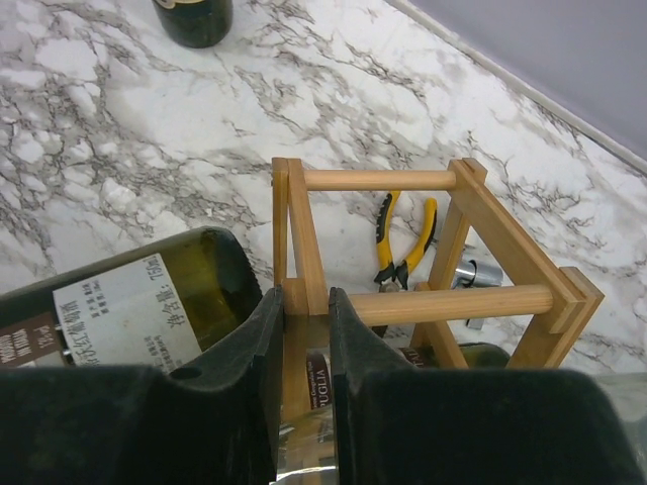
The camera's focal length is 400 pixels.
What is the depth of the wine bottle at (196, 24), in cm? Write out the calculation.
Real size ~ 6.4 cm
Edge pixels: (162, 24), (230, 24)
Apparent size = 230 - 162 = 68 px
Depth = focal length * real size / apparent size = 400 * 6.4 / 68 = 37.6 cm
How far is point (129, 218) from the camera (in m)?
0.369
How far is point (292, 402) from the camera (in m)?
0.174
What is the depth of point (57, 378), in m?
0.034
